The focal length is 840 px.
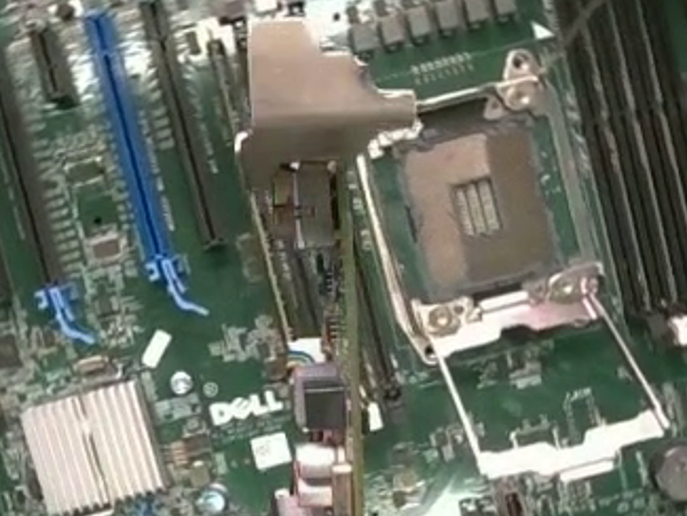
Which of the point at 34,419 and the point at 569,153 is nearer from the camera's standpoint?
the point at 34,419

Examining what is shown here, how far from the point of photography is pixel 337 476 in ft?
0.476

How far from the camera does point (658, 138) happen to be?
31.2cm

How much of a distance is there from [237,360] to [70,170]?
0.092 m

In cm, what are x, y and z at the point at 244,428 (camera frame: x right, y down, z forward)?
(-3.7, 6.3, 30.4)

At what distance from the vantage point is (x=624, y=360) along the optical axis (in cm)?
31.3

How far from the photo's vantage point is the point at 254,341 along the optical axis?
304mm

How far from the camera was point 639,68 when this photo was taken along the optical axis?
0.311m

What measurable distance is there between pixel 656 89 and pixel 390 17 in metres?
0.100

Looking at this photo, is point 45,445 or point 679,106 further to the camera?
point 679,106

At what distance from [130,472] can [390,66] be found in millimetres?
174

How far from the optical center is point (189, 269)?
0.301m

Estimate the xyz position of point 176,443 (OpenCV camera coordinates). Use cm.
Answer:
(-6.2, 6.8, 30.1)

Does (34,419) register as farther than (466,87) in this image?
No

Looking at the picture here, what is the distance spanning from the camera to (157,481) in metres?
0.292

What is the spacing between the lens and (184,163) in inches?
11.46

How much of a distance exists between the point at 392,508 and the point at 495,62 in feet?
0.549

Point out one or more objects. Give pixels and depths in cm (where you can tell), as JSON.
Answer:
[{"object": "gpu", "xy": [320, 125]}, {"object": "open silver processor socket", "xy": [483, 206], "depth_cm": 30.9}, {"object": "green motherboard", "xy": [100, 273], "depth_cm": 29.8}]
